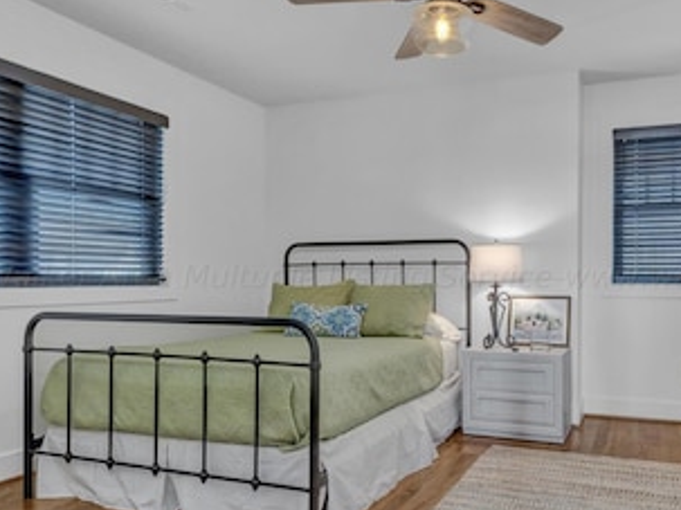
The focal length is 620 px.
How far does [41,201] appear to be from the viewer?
3818 mm

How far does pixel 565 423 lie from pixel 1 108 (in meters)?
3.67

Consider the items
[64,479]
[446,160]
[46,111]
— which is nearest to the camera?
[64,479]

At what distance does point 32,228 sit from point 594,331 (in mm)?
3715

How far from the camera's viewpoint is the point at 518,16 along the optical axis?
8.62 feet

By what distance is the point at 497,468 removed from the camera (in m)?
3.30

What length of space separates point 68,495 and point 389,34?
2988 mm

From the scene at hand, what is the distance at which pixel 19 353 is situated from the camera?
3.60 metres

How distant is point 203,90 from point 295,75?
75cm

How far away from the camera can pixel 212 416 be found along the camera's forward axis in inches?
105

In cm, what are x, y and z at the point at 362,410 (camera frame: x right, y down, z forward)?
(13, 74, 295)

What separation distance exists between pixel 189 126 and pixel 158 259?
1.01 metres

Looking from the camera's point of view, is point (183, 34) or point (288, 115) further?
point (288, 115)

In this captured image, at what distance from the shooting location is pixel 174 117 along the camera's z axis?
15.3 feet

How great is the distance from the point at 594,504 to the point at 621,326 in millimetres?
1968

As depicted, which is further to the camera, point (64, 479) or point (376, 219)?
point (376, 219)

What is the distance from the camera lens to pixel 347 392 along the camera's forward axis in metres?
2.81

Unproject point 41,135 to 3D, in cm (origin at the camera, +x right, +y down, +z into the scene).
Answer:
(-161, -65, 380)

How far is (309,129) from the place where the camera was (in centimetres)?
536

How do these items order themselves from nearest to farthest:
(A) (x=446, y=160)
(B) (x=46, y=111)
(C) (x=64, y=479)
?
(C) (x=64, y=479) → (B) (x=46, y=111) → (A) (x=446, y=160)

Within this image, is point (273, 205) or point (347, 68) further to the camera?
point (273, 205)

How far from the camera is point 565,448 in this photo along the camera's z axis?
3.66 meters

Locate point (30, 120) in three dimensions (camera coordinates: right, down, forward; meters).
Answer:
(-1.64, -0.72, 3.74)
